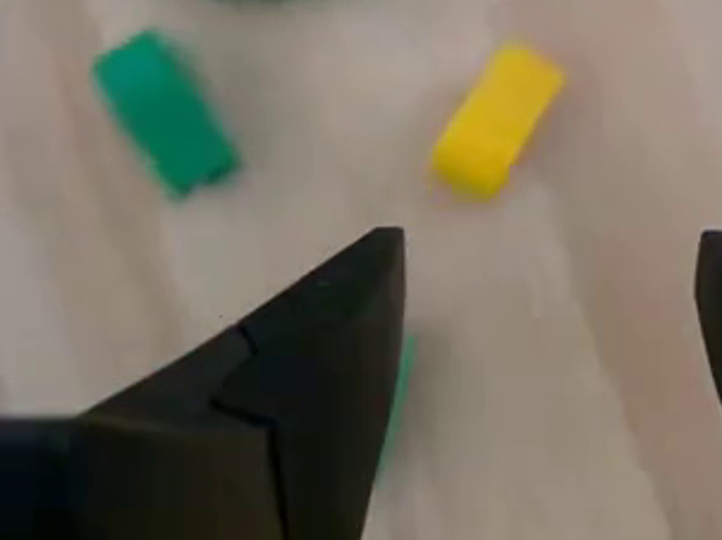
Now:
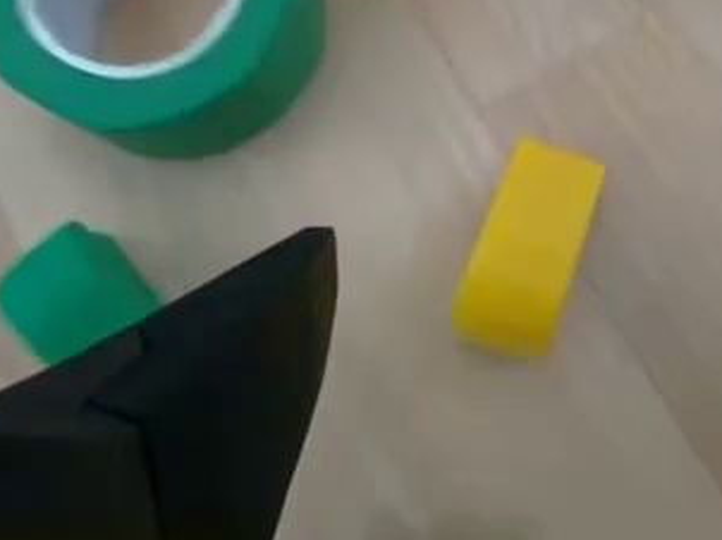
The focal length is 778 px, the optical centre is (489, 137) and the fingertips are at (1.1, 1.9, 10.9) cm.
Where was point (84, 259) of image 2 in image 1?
[159, 61]
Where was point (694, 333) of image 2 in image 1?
[603, 213]
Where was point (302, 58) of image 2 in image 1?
out of view
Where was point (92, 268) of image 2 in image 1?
[164, 70]
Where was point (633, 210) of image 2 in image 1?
[580, 111]
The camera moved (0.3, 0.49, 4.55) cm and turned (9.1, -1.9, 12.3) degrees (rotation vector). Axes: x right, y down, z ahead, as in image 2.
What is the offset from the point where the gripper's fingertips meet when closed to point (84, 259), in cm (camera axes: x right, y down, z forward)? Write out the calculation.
Same point in image 1: (159, 61)
Lens distortion: small
Corrected for the turn = (159, 61) rotated by (-9.1, 1.9, -12.3) degrees = (192, 253)
Parallax in x = 192 − 84 = 108 px
Pixels from centre = 192 − 489 = -297 px
Depth = (focal length × move right − pixels from centre × move ahead) ÷ parallax = (778 × 0.3 − (-297) × 4.55) ÷ 108 = (233.4 − (-1351.35)) ÷ 108 = 1584.75 ÷ 108 = 14.7 cm
Right of the camera = (x − centre x) × depth ÷ focal length = (84 − 489) × 14.7 ÷ 778 = -7.7 cm
Down from the camera = (y − centre y) × depth ÷ focal length = (259 − 137) × 14.7 ÷ 778 = 2.3 cm
From the fingertips = (right, down, depth) − fingertips = (-7.7, 2.3, 14.7) − (1.1, 1.9, 10.9) = (-8.8, 0.4, 3.8) cm
If I closed now, would that point be between the fingertips? no
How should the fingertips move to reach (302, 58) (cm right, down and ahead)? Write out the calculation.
Same point in image 1: out of view, so can't triangulate
Estimated depth ≈ 15.6 cm
Right of the camera = (x − centre x) × depth ÷ focal length = (302 − 489) × 15.6 ÷ 778 = -3.7 cm
Down from the camera = (y − centre y) × depth ÷ focal length = (58 − 137) × 15.6 ÷ 778 = -1.6 cm
From the fingertips = (right, down, depth) − fingertips = (-3.7, -1.6, 15.6) − (1.1, 1.9, 10.9) = (-4.8, -3.5, 4.7) cm
If I closed now, would that point be between the fingertips? no
